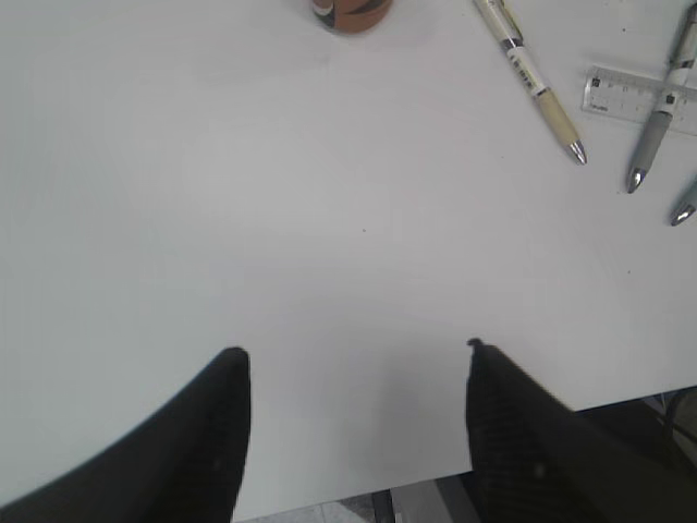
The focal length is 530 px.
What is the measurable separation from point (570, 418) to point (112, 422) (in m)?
0.335

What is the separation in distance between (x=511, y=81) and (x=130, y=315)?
293 millimetres

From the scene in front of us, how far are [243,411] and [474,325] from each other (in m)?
0.268

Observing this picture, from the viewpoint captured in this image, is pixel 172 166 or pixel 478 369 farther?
pixel 172 166

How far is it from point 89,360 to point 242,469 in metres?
0.279

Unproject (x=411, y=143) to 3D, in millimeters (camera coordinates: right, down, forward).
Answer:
(41, -67, 355)

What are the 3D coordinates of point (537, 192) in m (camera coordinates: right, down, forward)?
(0.125, -0.035, 0.358)

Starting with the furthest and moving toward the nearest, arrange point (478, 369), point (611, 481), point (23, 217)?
point (23, 217) → point (478, 369) → point (611, 481)

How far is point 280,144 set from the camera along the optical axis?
35.2cm

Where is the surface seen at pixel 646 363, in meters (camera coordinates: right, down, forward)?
(0.198, 0.080, 0.362)

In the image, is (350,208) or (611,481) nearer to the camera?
(611,481)

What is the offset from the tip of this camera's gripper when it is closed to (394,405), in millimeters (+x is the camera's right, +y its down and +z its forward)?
(27, 75, 235)

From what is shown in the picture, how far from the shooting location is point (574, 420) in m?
0.088

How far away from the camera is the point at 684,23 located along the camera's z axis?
361mm

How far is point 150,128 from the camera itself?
34.9 cm

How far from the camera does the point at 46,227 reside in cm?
34.7

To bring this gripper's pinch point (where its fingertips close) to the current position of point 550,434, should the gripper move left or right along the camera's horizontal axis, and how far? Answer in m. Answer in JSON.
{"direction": "right", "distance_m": 0.028}

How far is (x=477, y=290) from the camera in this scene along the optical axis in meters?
0.357

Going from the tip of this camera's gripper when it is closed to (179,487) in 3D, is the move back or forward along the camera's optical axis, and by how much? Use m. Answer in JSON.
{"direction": "back", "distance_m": 0.045}

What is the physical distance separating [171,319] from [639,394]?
31.5 centimetres

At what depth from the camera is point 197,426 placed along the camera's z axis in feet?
0.280

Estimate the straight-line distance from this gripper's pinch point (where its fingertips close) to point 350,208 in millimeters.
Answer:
240

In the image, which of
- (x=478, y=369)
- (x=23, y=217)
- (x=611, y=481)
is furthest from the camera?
(x=23, y=217)

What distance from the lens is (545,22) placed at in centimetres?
35.8

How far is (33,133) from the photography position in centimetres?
34.7

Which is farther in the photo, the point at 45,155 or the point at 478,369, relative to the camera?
the point at 45,155

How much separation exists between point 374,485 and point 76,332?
8.57 inches
